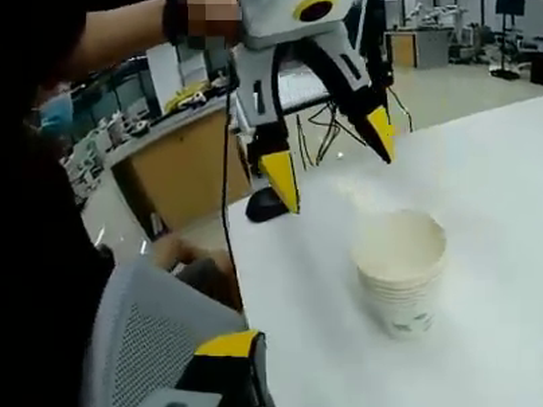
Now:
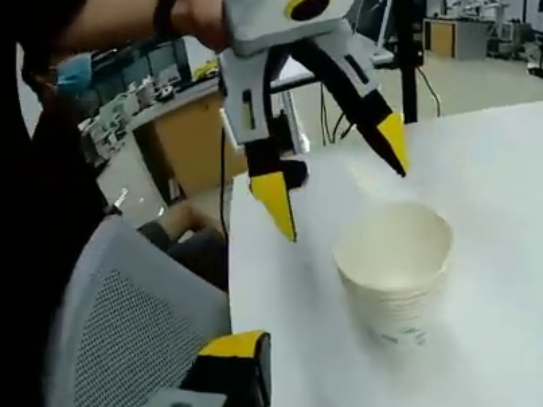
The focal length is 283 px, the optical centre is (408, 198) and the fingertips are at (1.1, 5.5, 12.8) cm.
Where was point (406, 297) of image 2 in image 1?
[409, 288]
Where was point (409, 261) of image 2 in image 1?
[413, 257]
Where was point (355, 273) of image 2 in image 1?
[369, 270]
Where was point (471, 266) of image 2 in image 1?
[463, 264]
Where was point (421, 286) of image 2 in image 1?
[420, 278]
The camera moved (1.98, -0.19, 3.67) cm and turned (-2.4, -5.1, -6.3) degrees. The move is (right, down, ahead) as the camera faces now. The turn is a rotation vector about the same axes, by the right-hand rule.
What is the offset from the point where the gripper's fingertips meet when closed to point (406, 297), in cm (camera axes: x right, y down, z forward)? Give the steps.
Match in image 1: (409, 288)
Lens distortion: small
With the camera's turn undone = (409, 288) rotated by (2.4, 5.1, 6.3) degrees = (425, 276)
Shift in y = 276 - 297 = -21 px
Pixels from centre = 276 - 198 = 78 px
Depth = (focal length · move down - pixels from centre · move ahead) / shift = (283 · (-0.19) - 78 · 3.67) / (-21) = (-53.77 - 286.26) / (-21) = -340.03 / (-21) = 16.2 cm
Right of the camera ≈ -0.1 cm
Down from the camera ≈ 5.9 cm
From the fingertips = (right, down, depth) - fingertips = (-0.1, 5.9, 16.2) - (1.1, 5.5, 12.8) = (-1.2, 0.4, 3.4) cm
Would the fingertips close on that exact spot? no
